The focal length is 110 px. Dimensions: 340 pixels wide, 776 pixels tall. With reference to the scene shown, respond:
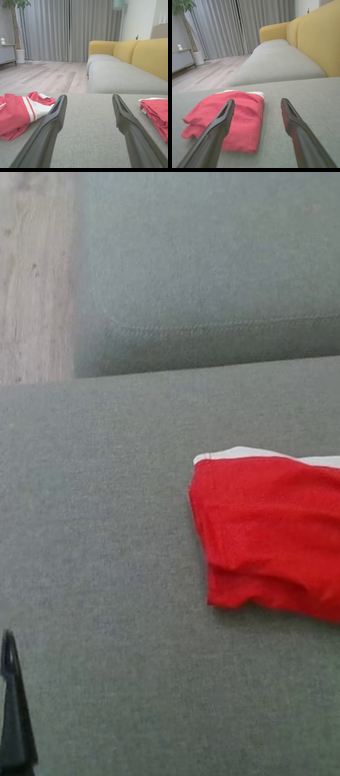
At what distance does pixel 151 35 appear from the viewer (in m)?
1.759

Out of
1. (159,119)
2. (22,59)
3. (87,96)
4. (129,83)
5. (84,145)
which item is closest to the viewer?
(84,145)

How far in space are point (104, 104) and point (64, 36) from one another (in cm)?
366.1

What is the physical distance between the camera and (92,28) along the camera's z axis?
140.19 inches

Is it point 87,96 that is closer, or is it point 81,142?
point 81,142

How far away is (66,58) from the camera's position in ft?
12.620

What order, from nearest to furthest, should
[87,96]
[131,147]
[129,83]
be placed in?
[131,147], [87,96], [129,83]

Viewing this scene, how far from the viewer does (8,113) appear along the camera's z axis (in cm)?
24.6

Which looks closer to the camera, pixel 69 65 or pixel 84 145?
pixel 84 145

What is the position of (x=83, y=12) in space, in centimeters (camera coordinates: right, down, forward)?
(-2.0, -212.3, 342.6)

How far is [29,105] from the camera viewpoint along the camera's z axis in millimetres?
276

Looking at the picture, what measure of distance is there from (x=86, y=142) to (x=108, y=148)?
47 millimetres

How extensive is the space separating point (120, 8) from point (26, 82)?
9.621 feet

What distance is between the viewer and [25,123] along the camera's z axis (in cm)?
25.3

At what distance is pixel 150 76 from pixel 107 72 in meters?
0.336

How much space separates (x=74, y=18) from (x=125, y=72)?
127.37 inches

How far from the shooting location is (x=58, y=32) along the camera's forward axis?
361.0cm

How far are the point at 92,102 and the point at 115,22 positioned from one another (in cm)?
377.1

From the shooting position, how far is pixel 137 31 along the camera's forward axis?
7.370ft

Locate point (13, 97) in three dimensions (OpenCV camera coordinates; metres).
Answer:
(-0.165, 0.031, 0.270)

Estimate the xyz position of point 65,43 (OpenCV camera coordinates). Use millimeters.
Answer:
(-577, -1274, 3709)

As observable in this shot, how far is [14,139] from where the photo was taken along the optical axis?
241 mm
